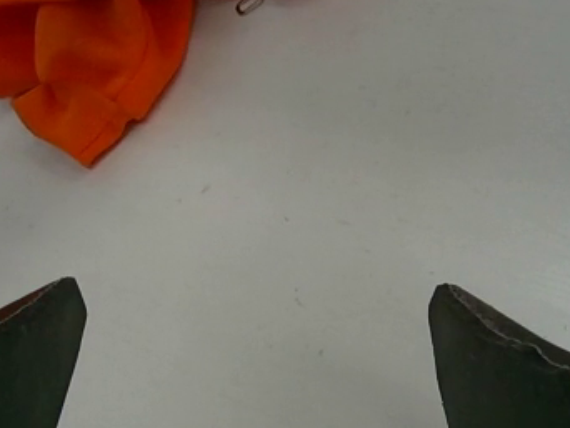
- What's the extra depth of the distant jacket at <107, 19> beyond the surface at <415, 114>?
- 7.5 centimeters
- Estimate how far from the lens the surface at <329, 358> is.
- 33.9 centimeters
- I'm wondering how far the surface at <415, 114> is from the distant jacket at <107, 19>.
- 23.5 centimeters
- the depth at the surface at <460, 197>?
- 36.0 centimeters
